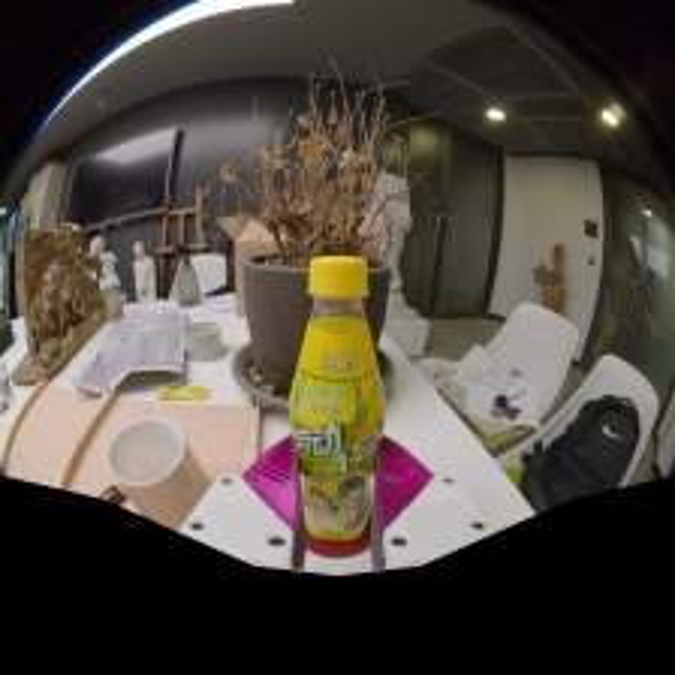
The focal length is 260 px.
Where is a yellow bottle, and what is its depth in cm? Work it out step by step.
Location: (335, 396)
Endpoints: (290, 399), (381, 399)
Apparent span = 381 - 290 = 91 px
True span ≈ 4.3 cm
Distance from the camera = focal length · true span / apparent span = 260 · 4.3 / 91 = 12.3 cm
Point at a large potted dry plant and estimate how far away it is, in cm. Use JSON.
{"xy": [311, 191], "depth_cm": 36.5}
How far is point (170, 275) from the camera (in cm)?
207.9
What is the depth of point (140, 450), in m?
0.181
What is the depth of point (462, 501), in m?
0.076
